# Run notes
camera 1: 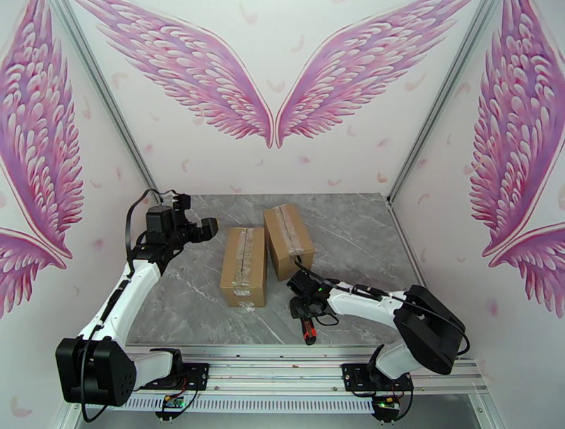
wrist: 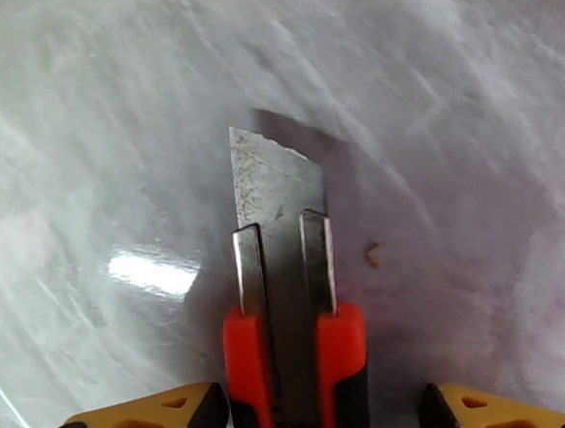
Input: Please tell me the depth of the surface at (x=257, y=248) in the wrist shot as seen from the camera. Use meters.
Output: About 0.078 m from the camera.
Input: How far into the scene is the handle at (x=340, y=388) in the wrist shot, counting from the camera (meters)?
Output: 0.074 m from the camera.
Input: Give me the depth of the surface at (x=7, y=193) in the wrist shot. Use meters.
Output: Looks like 0.098 m.
